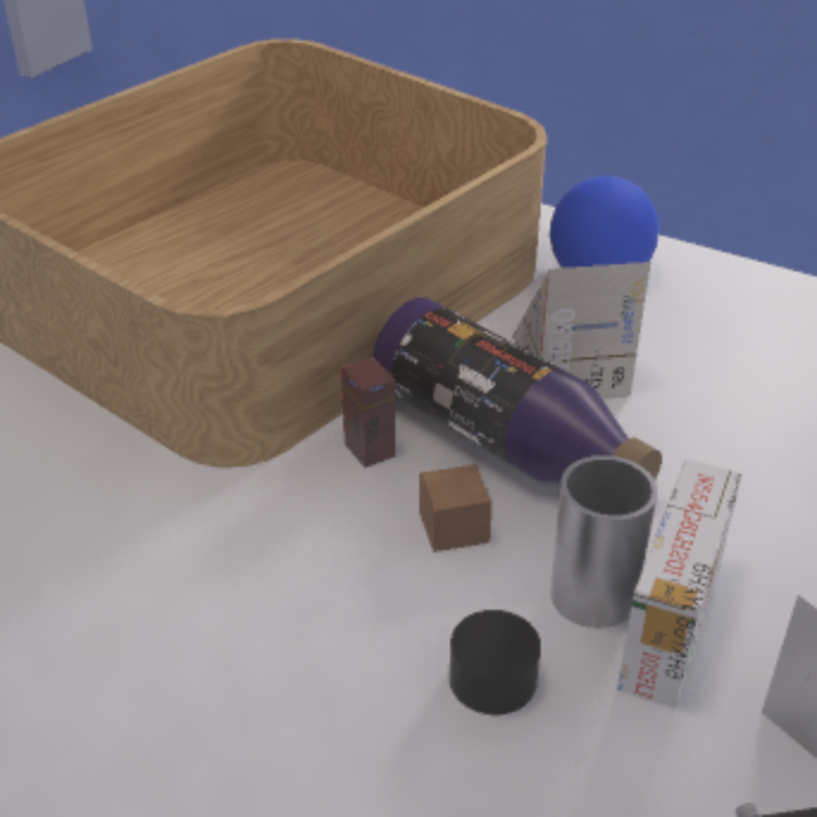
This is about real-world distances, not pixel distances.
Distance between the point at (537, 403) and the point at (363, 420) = 8.6 centimetres
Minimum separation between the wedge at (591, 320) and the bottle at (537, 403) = 1.0 centimetres
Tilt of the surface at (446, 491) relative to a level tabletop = 0°
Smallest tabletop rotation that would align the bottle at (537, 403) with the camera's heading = 45°
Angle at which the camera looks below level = 38°
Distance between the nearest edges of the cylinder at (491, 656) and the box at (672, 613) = 3.3 centimetres
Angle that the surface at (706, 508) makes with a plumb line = 90°
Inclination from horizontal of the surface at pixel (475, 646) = 0°
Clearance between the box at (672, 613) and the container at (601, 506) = 0.4 centimetres
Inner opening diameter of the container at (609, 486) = 3.5 centimetres
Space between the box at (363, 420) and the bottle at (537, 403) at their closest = 1.6 centimetres
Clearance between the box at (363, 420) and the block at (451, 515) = 4.3 centimetres
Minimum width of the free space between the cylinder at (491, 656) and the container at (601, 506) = 3.0 centimetres
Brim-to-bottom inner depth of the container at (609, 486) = 6.3 centimetres
